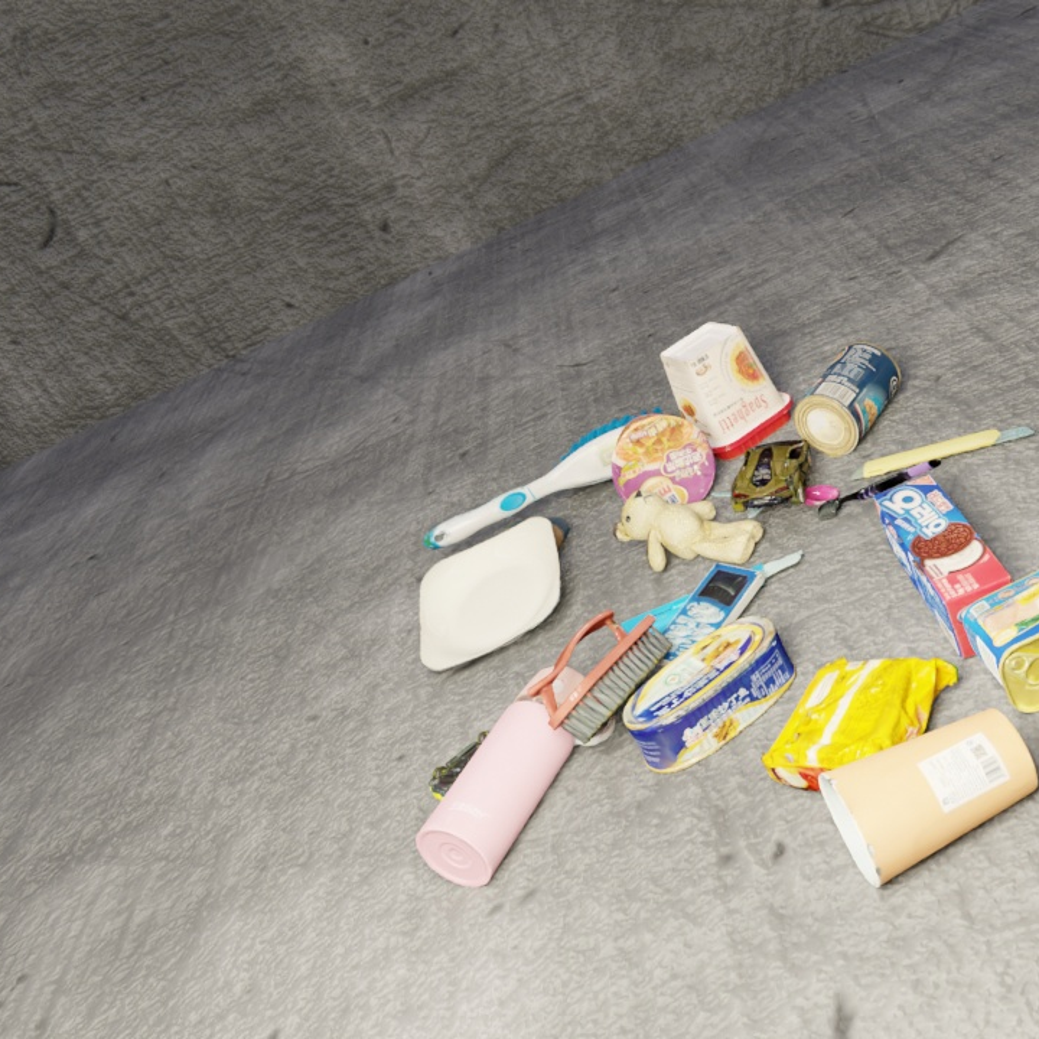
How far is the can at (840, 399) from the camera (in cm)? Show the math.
Edge pixels: (887, 354), (810, 445)
Physical size across the view ~ 12.6 cm
Apparent size = sqrt((887 - 810)**2 + (445 - 354)**2) = 119 px
Focal length ~ 1320 px
Depth = focal length * physical size / apparent size = 1320 * 12.6 / 119 = 139.8 cm
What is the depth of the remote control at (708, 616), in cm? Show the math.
Edge pixels: (742, 567), (670, 658)
Physical size across the view ~ 10.3 cm
Apparent size = sqrt((742 - 670)**2 + (658 - 567)**2) = 116 px
Depth = focal length * physical size / apparent size = 1320 * 10.3 / 116 = 117.2 cm
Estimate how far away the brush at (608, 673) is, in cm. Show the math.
Edge pixels: (650, 617), (549, 724)
Physical size across the view ~ 12.1 cm
Apparent size = sqrt((650 - 549)**2 + (724 - 617)**2) = 147 px
Depth = focal length * physical size / apparent size = 1320 * 12.1 / 147 = 108.7 cm
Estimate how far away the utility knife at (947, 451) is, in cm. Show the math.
Edge pixels: (861, 473), (1030, 428)
Physical size across the view ~ 16.9 cm
Apparent size = sqrt((1030 - 861)**2 + (473 - 428)**2) = 175 px
Depth = focal length * physical size / apparent size = 1320 * 16.9 / 175 = 127.5 cm
